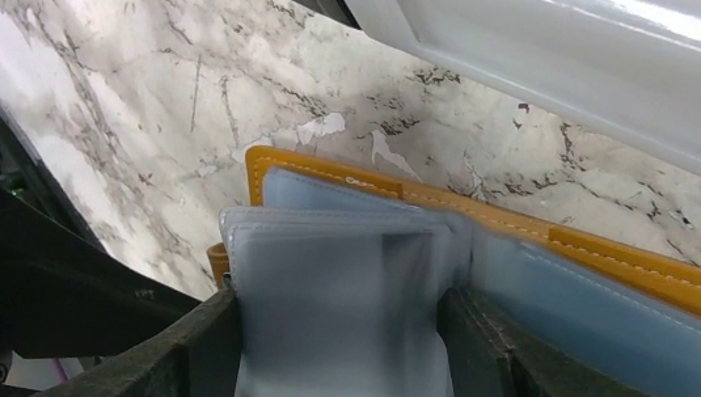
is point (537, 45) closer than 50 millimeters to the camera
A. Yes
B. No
B
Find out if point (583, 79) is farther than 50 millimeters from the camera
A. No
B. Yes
B
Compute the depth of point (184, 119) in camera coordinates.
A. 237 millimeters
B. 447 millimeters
A
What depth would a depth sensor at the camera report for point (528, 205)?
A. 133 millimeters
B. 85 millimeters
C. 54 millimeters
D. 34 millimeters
A
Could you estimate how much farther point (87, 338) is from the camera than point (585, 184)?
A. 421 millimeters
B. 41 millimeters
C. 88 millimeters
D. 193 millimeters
B
